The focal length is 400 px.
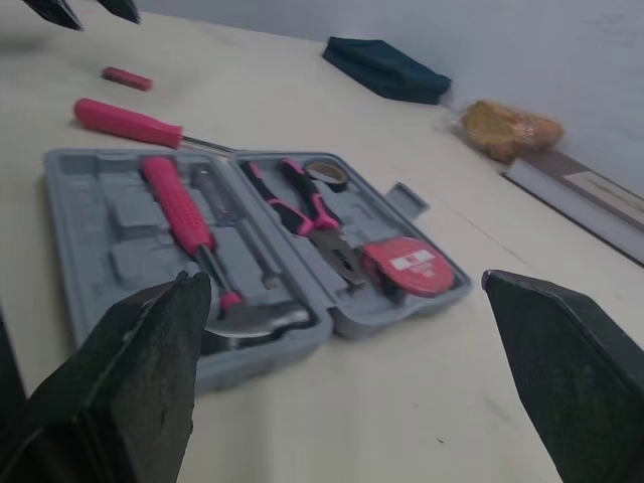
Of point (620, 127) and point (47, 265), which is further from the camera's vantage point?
point (620, 127)

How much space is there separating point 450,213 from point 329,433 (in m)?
0.300

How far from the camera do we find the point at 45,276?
0.672ft

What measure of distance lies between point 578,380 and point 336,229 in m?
0.234

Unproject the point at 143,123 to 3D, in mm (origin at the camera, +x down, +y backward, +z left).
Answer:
(-104, -338, 157)

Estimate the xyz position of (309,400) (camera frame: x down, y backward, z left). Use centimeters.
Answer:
(8.0, -19.9, 0.8)

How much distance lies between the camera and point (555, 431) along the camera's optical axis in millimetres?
71

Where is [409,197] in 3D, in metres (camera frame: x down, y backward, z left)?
(-0.040, -0.344, -0.074)

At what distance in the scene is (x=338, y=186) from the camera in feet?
1.186

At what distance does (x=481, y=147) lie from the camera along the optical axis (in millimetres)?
653

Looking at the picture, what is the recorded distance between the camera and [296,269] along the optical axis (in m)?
0.243

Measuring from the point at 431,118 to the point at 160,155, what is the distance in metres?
0.568

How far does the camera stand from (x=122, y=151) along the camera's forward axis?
0.927 feet

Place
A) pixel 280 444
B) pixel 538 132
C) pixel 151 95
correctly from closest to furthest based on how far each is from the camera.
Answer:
1. pixel 280 444
2. pixel 151 95
3. pixel 538 132

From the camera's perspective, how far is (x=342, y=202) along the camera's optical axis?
1.130 ft

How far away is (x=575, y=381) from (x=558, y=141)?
72.7 centimetres

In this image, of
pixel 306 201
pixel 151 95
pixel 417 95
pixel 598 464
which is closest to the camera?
pixel 598 464

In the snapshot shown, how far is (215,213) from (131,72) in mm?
273

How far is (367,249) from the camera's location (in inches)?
11.07

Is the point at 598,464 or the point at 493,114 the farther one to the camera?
the point at 493,114

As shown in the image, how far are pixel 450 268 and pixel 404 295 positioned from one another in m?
0.051

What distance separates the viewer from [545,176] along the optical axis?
1.815 ft

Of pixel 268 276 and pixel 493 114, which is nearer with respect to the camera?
pixel 268 276
